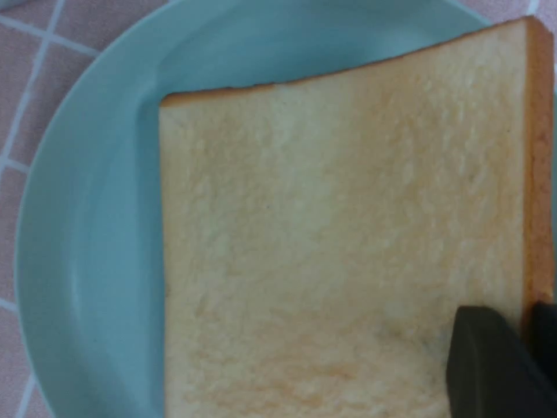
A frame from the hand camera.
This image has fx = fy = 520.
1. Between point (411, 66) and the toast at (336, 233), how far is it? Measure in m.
0.047 meters
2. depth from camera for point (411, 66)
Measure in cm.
12.5 centimeters
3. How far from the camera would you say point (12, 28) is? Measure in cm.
22.2 centimeters
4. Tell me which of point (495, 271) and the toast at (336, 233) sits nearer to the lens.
point (495, 271)
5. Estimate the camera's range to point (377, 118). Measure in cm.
13.1 centimeters
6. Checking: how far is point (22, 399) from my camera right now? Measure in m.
0.203 meters
